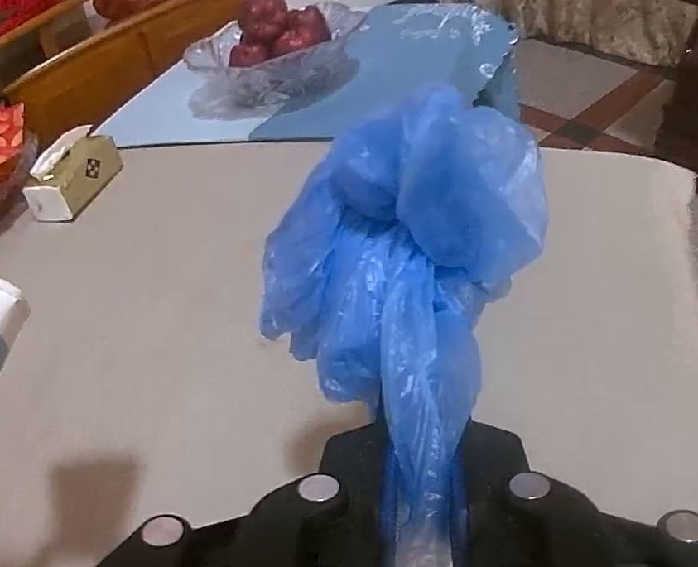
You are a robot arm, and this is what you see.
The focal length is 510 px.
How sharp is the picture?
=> The picture is somewhat soft and grainy, without crisp fine detail.
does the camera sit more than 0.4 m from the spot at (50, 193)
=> yes
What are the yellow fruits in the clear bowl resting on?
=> The fruits are dark red, not yellow.
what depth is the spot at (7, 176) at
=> Relative to the camera, the spot at (7, 176) sits at a depth of 0.57 m.
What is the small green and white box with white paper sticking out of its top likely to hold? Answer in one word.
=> Tissues
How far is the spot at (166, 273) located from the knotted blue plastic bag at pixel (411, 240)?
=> The real-world distance between the spot at (166, 273) and the knotted blue plastic bag at pixel (411, 240) is approximately 0.39 m.
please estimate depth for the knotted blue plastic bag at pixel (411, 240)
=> Relative to the camera, the knotted blue plastic bag at pixel (411, 240) sits at a depth of 0.11 m.
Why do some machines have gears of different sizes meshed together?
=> Meshing gears of different sizes lets a machine trade speed for turning force, or the other way around.
